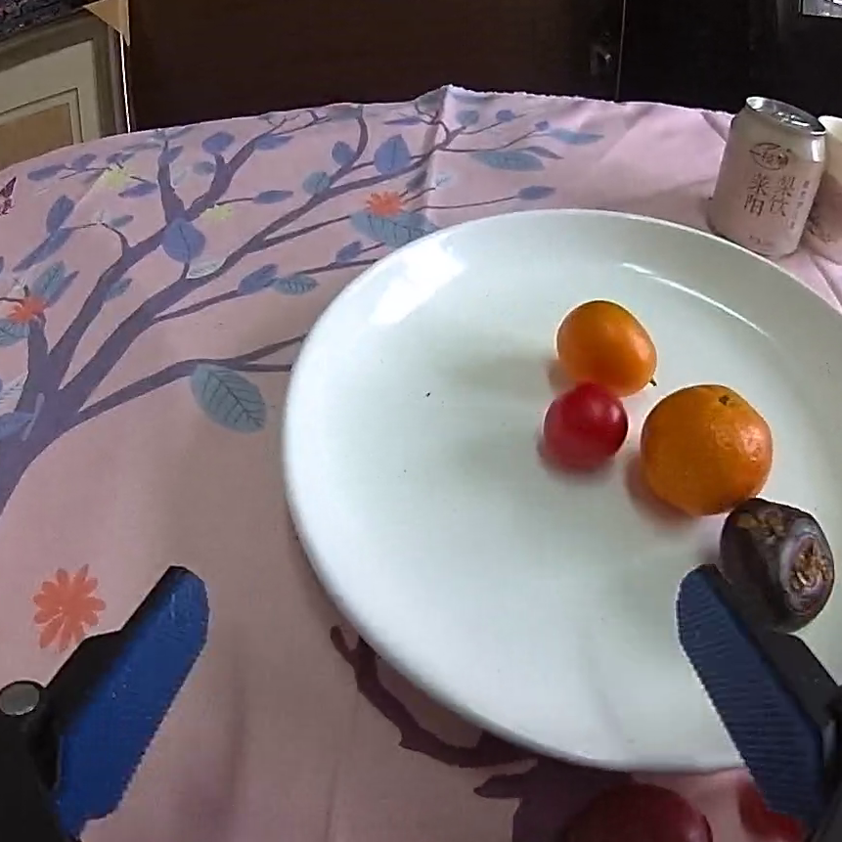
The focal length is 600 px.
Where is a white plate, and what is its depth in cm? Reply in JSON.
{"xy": [518, 588], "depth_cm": 18.3}
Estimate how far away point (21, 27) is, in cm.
77.5
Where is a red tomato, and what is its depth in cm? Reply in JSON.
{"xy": [584, 424], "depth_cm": 20.3}
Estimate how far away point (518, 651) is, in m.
0.165
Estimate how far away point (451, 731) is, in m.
0.157
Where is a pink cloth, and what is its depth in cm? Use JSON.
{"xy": [46, 416], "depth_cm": 23.5}
